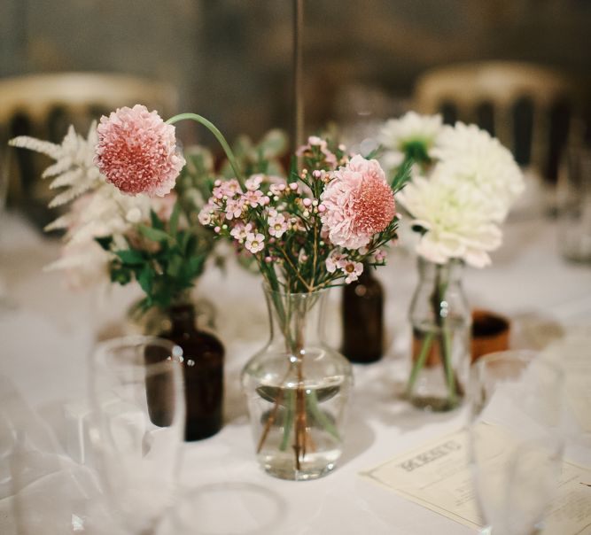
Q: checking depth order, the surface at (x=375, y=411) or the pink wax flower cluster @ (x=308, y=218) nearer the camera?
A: the pink wax flower cluster @ (x=308, y=218)
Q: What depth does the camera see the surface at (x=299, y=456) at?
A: 74.0 centimeters
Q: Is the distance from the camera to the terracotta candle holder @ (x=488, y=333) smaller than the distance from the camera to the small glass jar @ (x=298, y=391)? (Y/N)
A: N
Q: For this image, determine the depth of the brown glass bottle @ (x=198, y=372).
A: 78.6 centimeters
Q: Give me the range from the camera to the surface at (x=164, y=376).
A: 65.1 centimeters
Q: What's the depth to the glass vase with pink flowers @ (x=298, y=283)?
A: 72.6 centimeters
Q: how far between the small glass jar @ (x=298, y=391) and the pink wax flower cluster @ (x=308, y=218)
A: 12.3 centimeters
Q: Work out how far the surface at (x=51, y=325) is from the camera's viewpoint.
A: 101.5 centimeters
